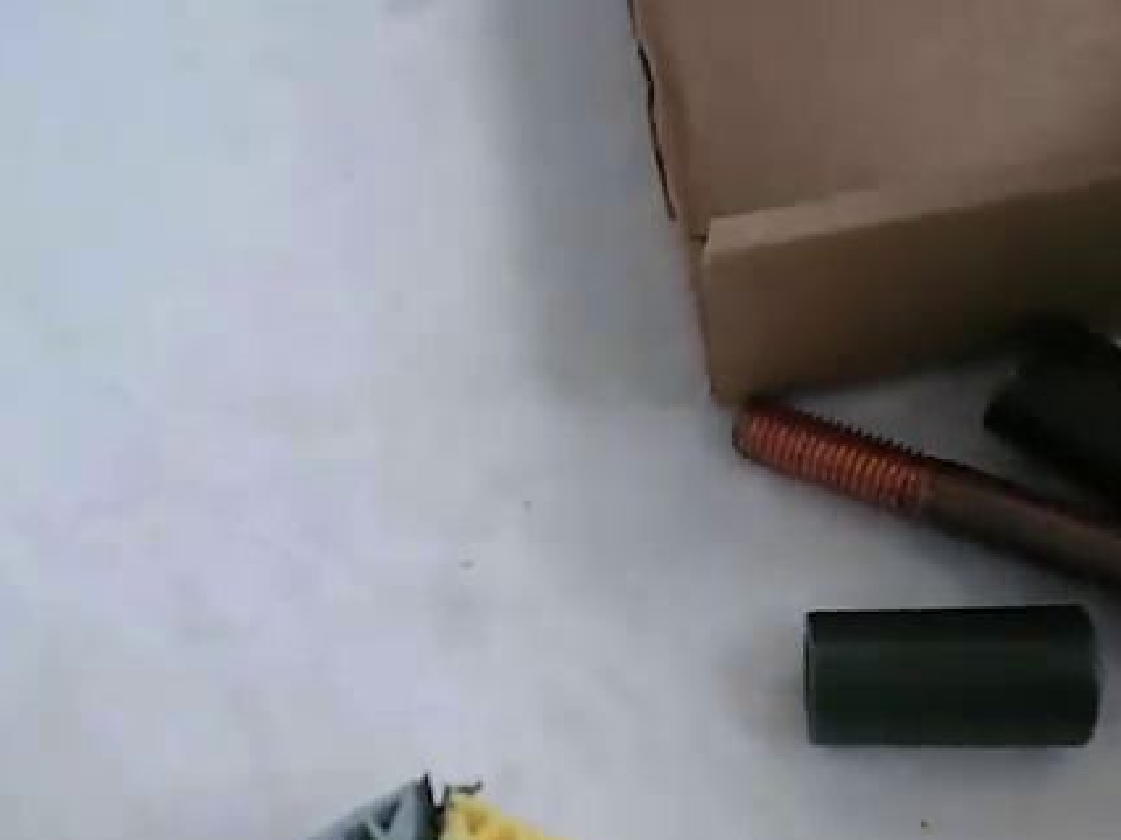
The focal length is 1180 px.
open gripper how much for the black sleeve? Give it in centimeters.
I'd put it at 1.8 centimetres.
Let me know the depth of the copper bolt. Give it in centimeters.
Close to 16.2 centimetres.
